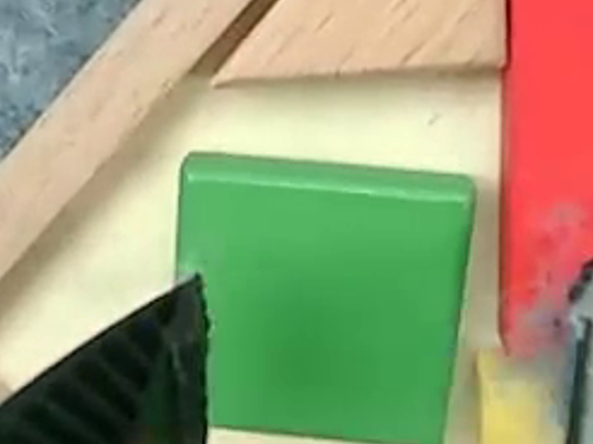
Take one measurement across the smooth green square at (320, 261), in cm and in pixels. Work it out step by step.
Actual span ≈ 3.6 cm
Opposite edges: (303, 435), (330, 162)
Span in the image = √((330 - 303)² + (435 - 162)²) = 274 px
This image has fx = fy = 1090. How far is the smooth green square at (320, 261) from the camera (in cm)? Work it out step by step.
Distance from the camera = focal length · actual span / span in the image = 1090 · 3.6 / 274 = 14.3 cm
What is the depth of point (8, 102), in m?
0.139
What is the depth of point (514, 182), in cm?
12.7
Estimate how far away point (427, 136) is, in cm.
13.3
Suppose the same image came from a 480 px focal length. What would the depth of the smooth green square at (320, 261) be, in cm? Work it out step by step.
Distance from the camera = focal length · actual span / span in the image = 480 · 3.6 / 274 = 6.3 cm
